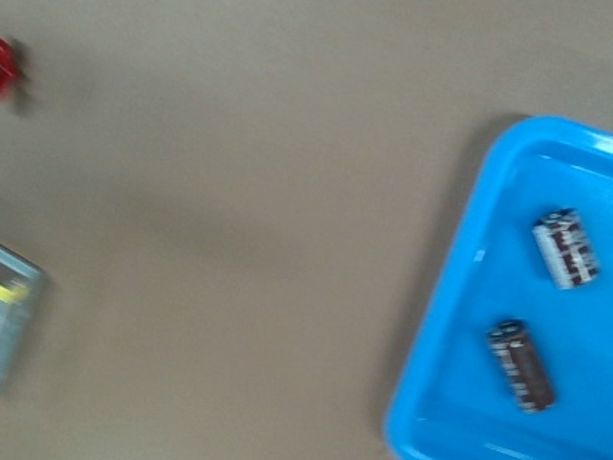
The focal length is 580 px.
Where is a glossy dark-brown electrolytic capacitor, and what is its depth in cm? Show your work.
Pixel: (509, 340)
Edge pixels: (501, 322), (541, 410)
Size in the image = sqrt((541 - 501)**2 + (410 - 322)**2) = 97 px
True size ~ 6.6 cm
Depth = focal length * true size / size in the image = 580 * 6.6 / 97 = 39.5 cm
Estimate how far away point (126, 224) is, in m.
0.432
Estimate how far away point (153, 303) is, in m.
0.447
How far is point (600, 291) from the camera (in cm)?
39.9
